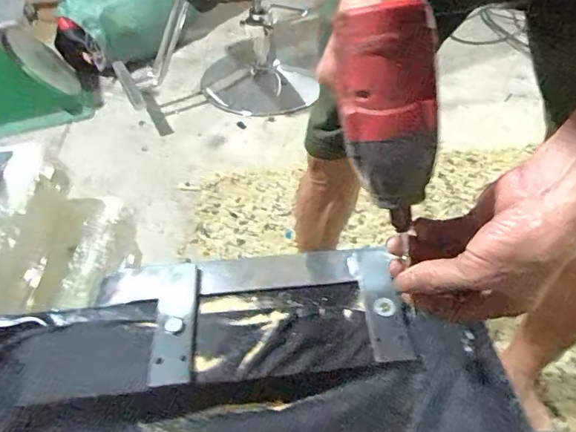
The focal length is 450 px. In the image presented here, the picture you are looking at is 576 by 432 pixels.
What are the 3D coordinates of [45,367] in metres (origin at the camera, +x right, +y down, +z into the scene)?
(-0.194, 0.122, 0.380)

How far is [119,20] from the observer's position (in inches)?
69.86

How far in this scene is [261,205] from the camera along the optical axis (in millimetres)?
1217

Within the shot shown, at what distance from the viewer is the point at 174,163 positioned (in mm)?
1478

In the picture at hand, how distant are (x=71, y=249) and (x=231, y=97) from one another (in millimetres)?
1123

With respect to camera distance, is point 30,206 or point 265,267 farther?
point 30,206

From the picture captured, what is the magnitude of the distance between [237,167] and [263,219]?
1.144 ft

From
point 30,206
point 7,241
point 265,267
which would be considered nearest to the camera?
point 265,267

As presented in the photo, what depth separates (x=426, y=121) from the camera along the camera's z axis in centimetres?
26.4

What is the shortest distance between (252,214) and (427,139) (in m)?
0.954

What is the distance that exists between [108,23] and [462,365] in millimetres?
1820

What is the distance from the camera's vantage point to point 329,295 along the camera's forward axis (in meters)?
0.418

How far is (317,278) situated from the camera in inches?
17.11

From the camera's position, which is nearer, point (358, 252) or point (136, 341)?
point (136, 341)

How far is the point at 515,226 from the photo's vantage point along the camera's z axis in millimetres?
259

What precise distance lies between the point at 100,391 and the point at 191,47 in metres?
1.918

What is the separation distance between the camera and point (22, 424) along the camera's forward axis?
1.193 feet

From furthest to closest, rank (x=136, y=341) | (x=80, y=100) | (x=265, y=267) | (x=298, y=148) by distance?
(x=80, y=100) → (x=298, y=148) → (x=265, y=267) → (x=136, y=341)

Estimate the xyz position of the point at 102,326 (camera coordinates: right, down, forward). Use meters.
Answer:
(-0.160, 0.095, 0.404)

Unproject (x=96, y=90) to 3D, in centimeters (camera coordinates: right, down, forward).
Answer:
(-72.7, -48.2, 179.4)

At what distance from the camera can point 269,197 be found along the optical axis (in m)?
1.244

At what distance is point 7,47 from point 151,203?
73.3 centimetres

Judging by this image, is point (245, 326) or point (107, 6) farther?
point (107, 6)
